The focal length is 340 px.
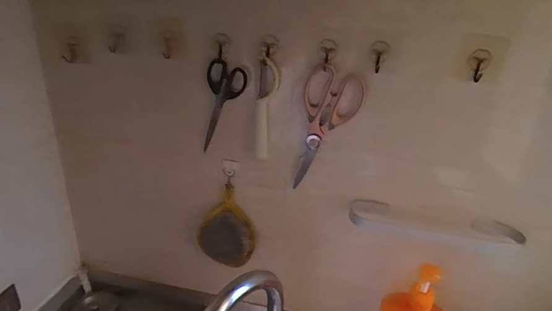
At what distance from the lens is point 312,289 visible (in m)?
0.64

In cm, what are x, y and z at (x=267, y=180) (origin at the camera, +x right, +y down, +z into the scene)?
(-1.5, 4.2, 58.0)

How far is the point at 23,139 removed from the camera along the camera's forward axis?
0.52m

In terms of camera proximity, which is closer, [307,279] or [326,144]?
[326,144]

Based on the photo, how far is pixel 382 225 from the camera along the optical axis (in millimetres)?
572

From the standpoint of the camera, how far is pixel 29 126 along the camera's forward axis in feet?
1.70

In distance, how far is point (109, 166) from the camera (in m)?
0.70

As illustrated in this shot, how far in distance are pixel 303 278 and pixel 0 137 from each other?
20.83 inches

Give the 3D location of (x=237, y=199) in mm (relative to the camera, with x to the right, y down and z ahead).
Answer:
(-67, 77, 603)

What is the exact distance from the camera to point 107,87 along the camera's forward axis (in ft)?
1.92

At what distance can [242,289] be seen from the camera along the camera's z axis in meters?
0.40

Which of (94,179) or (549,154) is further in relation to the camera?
(94,179)

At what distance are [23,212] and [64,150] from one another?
0.14 m

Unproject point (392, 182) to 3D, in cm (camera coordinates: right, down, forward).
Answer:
(19.0, 4.4, 56.4)

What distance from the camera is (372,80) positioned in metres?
0.49

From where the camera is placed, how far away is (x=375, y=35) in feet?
1.51

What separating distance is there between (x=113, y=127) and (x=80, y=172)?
0.495 feet

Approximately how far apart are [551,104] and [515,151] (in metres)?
0.08

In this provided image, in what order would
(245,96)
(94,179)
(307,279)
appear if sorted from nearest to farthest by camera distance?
(245,96)
(307,279)
(94,179)

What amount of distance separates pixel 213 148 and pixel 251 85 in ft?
0.49

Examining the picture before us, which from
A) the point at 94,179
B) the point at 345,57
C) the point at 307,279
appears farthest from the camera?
the point at 94,179

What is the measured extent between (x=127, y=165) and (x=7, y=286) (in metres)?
0.28

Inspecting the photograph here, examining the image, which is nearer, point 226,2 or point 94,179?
point 226,2
